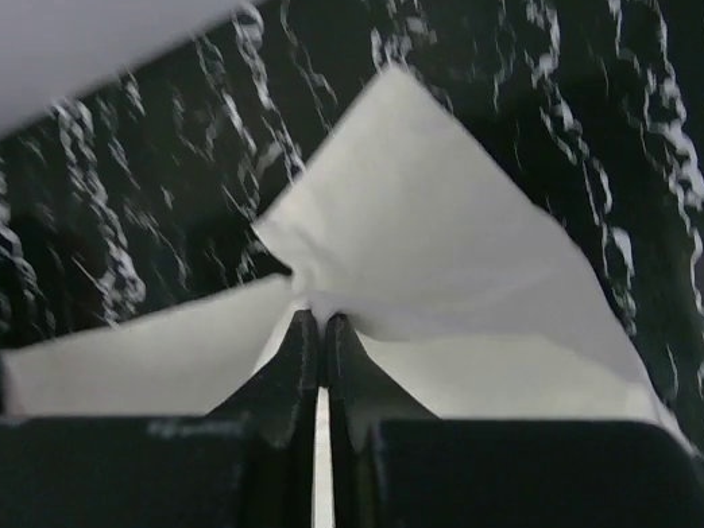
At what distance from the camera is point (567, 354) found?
394mm

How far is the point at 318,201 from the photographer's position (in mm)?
444

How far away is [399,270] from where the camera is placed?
42.7 centimetres

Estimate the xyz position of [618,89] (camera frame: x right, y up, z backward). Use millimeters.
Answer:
(185, 122, -371)

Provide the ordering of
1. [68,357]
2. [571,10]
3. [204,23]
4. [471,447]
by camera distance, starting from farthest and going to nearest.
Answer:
[68,357], [204,23], [571,10], [471,447]

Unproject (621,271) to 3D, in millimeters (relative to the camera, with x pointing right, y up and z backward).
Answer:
(191, -5, -382)

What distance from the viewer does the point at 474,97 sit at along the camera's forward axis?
1.313 ft

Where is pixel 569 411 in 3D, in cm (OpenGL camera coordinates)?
(16.0, -10.9, -39.6)

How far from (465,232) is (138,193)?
0.31 meters

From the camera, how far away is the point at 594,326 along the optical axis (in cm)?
38.9

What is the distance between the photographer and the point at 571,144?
1.258 feet

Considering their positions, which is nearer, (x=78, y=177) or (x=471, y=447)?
(x=471, y=447)

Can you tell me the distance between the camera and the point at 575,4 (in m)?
0.37

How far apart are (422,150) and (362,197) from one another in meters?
0.06

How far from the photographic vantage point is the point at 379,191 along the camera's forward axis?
42.8cm

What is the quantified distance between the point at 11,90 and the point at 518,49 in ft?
1.46

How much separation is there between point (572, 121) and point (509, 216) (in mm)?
80

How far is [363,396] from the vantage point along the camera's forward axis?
0.09 m

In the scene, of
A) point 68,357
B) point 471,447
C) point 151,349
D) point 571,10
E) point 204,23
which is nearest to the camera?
point 471,447

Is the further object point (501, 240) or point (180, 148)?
point (180, 148)

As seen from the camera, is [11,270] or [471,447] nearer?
[471,447]

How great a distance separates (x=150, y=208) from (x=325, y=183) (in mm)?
182

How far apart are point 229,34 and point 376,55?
0.14m
